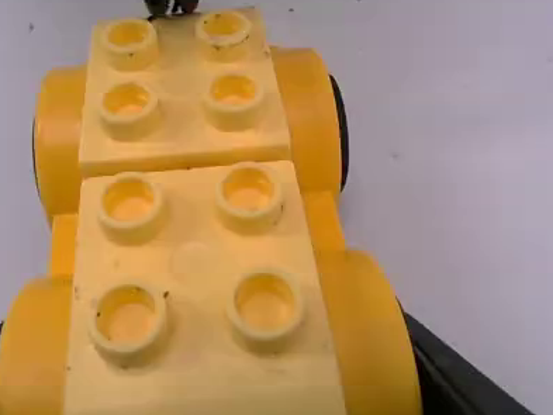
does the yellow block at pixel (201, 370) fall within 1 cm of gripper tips No.
